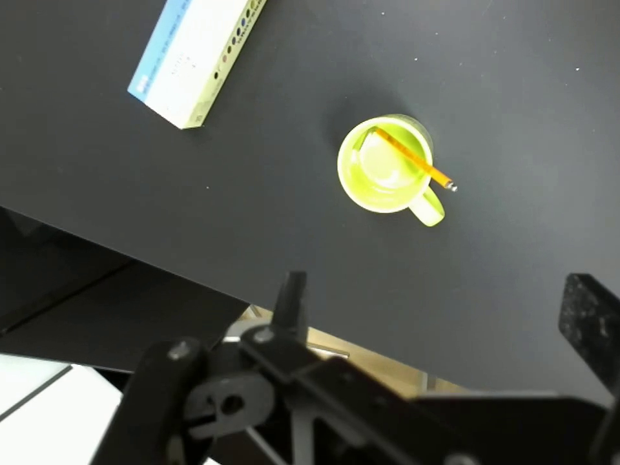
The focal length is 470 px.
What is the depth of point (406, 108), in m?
0.502
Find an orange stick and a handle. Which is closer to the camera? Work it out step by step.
Orange stick: pixel (431, 170), depth ≈ 40.3 cm
Handle: pixel (425, 207), depth ≈ 44.6 cm
Compare the depths: 40.3 < 44.6
Closer: orange stick
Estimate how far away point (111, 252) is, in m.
1.283
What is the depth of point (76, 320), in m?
1.039
